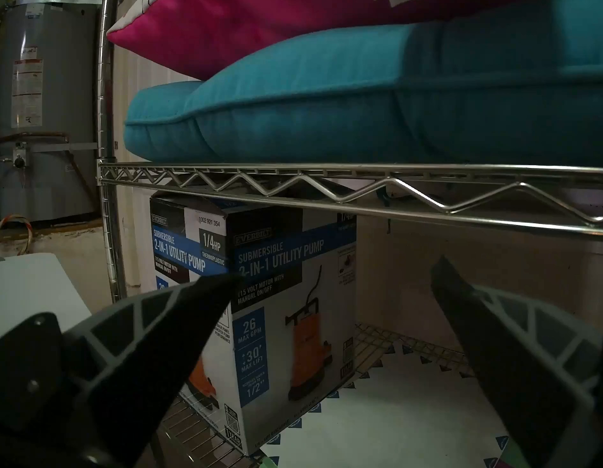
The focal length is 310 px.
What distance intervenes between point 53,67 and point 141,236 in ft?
3.650

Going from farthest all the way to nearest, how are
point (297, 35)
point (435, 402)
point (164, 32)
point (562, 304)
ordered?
1. point (562, 304)
2. point (435, 402)
3. point (164, 32)
4. point (297, 35)

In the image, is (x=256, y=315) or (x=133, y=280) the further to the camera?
(x=133, y=280)

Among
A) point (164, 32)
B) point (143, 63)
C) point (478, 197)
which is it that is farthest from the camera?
point (143, 63)

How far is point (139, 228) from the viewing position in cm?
174.8

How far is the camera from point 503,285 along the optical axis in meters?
0.553

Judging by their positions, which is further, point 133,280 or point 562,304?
point 133,280

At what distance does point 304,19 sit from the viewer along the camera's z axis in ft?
0.673

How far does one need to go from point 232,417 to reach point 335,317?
0.646 ft

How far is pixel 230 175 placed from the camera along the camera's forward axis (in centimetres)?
25.3

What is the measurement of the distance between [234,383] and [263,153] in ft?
0.951

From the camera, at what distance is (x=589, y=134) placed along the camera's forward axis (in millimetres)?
88

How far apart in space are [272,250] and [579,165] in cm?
31.2

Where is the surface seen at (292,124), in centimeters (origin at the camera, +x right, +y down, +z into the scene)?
(-0.6, -6.3, 17.5)

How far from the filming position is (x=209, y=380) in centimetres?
41.7

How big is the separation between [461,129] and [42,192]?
82.87 inches

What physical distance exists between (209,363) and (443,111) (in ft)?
1.310

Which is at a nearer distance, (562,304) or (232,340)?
(232,340)

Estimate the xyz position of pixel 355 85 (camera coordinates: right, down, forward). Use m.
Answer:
(0.026, -0.072, 0.141)

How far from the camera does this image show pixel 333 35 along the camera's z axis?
6.48 inches

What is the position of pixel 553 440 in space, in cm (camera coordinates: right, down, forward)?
(5.0, 4.4, 5.2)

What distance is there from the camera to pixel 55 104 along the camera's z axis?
158.9cm

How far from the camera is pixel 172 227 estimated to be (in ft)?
1.342
